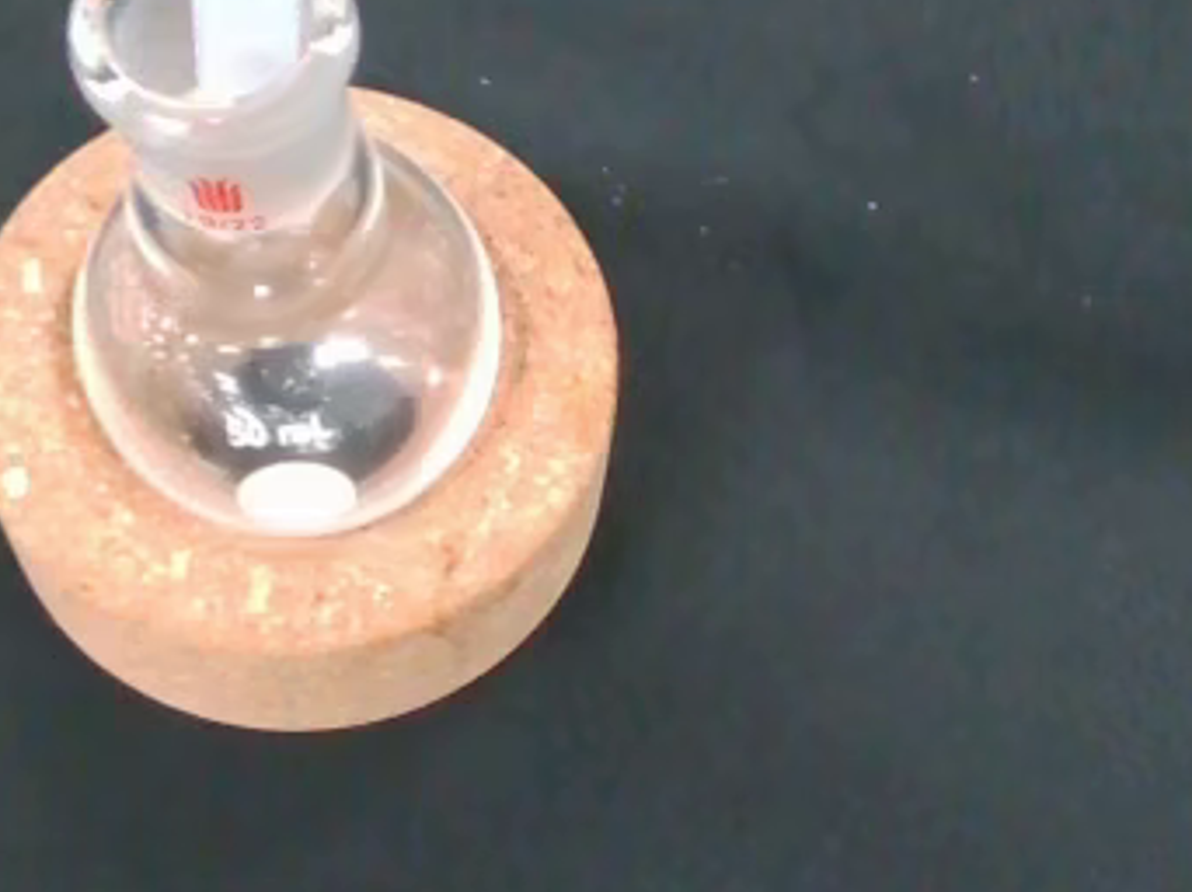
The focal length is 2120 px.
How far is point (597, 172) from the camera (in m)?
0.308
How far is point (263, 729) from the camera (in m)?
0.268
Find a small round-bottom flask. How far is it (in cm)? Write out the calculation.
Position in the image: (284, 301)
Edge pixels: (97, 230), (467, 225)
Span in pixels = √((467 − 97)² + (230 − 225)²) = 370 px
Physical span ≈ 4.3 cm
Distance from the camera = focal length × physical span ÷ span in pixels = 2120 × 4.3 ÷ 370 = 24.6 cm
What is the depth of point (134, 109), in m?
0.202
